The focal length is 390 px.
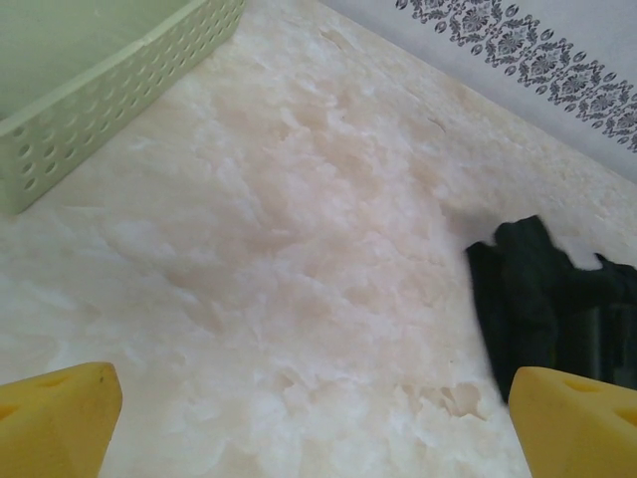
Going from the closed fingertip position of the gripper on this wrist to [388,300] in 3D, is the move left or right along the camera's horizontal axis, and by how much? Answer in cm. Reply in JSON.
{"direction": "right", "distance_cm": 6.1}

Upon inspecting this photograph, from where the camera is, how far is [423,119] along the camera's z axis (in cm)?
45.3

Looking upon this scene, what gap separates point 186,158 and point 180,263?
85 millimetres

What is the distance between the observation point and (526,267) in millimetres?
316

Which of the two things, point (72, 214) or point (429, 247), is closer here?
point (72, 214)

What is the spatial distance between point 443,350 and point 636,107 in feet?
1.676

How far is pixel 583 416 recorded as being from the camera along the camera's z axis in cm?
7.0

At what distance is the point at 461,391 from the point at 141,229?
0.864 feet

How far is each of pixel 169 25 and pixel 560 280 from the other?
13.27 inches

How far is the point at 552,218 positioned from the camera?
0.483m

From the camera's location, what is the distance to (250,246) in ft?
0.920

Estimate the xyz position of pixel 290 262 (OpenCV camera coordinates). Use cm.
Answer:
(-1.6, 1.5, 28.9)

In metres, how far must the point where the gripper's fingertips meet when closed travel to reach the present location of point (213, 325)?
0.164

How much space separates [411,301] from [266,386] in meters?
0.143

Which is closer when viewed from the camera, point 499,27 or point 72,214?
point 72,214

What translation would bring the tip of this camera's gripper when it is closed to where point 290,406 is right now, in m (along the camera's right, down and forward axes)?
(-0.014, 0.068, 0.148)

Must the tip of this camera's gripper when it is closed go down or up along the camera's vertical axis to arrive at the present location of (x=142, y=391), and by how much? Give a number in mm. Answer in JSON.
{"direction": "down", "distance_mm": 47}

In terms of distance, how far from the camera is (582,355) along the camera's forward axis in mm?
282

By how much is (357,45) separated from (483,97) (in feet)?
0.678

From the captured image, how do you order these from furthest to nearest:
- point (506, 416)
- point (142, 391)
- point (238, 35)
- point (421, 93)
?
point (421, 93) → point (238, 35) → point (506, 416) → point (142, 391)

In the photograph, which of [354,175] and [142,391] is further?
[354,175]

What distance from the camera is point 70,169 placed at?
242mm

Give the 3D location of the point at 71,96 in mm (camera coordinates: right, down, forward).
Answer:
(-113, -69, 182)

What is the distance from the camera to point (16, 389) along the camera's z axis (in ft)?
0.248

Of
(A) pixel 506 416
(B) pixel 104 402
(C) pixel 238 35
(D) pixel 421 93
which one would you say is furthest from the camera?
(D) pixel 421 93

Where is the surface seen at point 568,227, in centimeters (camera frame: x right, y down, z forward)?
(32.5, -1.9, 49.0)

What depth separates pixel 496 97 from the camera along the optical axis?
558 mm
